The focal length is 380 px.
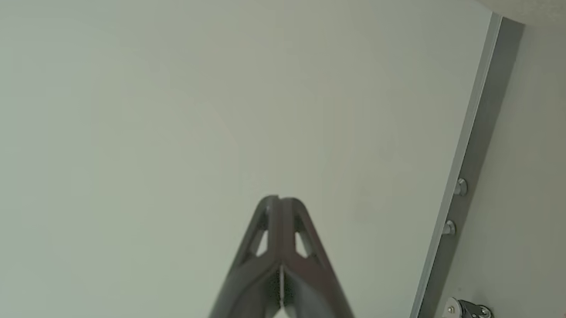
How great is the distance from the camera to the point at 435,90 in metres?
0.679

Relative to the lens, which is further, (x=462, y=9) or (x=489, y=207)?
(x=489, y=207)

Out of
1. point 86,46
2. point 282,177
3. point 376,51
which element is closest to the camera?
point 86,46

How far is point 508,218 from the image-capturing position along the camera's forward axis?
701mm

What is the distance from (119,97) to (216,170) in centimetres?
20.7

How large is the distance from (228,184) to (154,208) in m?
0.151

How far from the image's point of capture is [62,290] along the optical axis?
75.8 cm

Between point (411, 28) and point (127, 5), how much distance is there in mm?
446

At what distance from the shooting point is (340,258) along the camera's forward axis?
815mm

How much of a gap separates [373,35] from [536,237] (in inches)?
16.98

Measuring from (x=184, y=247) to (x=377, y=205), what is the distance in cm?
40.0

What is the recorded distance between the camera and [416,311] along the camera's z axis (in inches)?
35.85

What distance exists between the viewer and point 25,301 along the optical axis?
75.9cm

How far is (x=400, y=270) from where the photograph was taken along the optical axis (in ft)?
2.791

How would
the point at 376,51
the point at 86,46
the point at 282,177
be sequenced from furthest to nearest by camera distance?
the point at 282,177 > the point at 376,51 > the point at 86,46

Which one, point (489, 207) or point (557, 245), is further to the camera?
point (489, 207)

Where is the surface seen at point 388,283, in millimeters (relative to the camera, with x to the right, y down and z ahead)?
(241, 287, 864)

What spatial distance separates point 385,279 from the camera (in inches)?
33.71

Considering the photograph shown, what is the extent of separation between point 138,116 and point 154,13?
0.168 metres

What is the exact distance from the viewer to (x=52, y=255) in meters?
0.720

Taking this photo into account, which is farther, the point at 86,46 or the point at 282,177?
the point at 282,177

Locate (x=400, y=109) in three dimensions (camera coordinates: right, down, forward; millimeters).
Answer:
(207, -87, 686)

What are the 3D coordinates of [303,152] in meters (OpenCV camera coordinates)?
(0.037, -0.011, 0.700)
